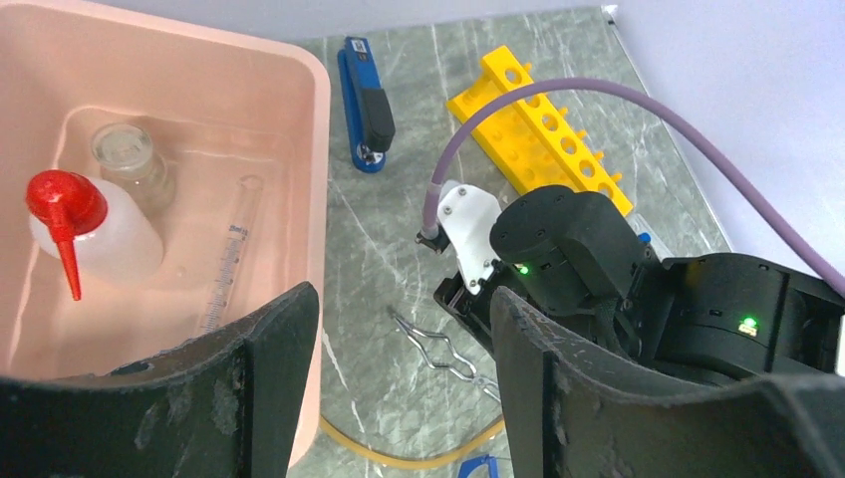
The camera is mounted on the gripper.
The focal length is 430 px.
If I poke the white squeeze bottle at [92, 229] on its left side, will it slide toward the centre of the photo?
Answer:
yes
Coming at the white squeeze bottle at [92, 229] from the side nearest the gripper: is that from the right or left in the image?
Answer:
right
